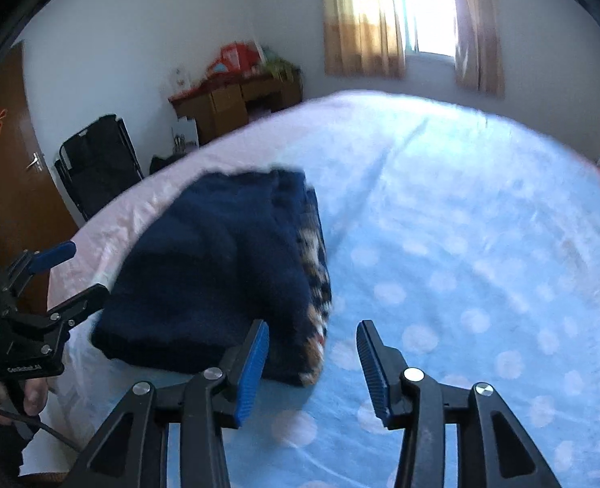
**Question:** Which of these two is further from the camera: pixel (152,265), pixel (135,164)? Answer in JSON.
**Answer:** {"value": "pixel (135,164)"}

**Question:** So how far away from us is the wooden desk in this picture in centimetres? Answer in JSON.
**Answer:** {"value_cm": 168.5}

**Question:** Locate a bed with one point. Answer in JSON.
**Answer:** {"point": [470, 226]}

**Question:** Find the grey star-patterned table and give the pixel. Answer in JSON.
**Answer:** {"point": null}

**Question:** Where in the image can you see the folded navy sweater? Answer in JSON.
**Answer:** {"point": [212, 267]}

